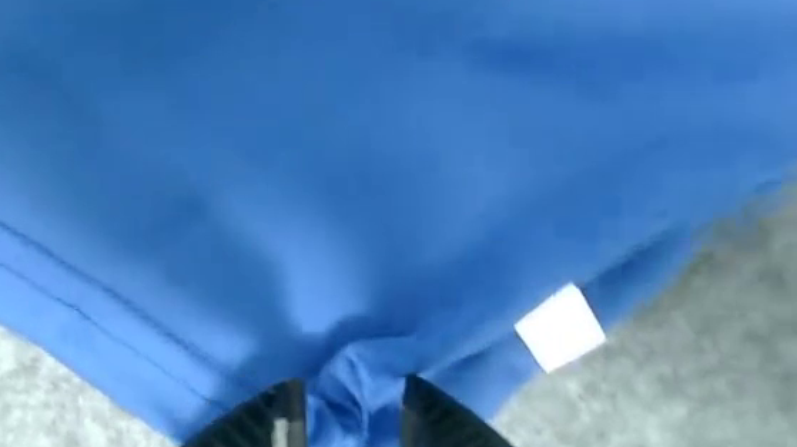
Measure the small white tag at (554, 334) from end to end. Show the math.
Actual span ≈ 1.4 cm
Edge pixels: (531, 350), (591, 310)
Apparent span = √((591 − 531)² + (350 − 310)²) = 72 px
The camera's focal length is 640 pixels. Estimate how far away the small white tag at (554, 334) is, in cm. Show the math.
Distance from the camera = focal length × actual span / apparent span = 640 × 1.4 / 72 = 12.4 cm
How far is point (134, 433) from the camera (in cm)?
14.8
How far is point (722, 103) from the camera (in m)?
0.122
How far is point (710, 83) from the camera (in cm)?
12.0
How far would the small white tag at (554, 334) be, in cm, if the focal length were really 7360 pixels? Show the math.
Distance from the camera = focal length × actual span / apparent span = 7360 × 1.4 / 72 = 143.1 cm
